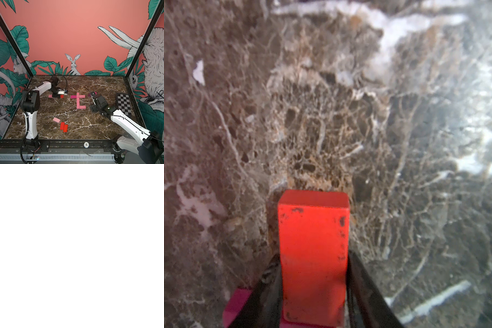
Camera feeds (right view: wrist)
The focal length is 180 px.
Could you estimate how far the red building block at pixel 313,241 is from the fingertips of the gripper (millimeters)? 25
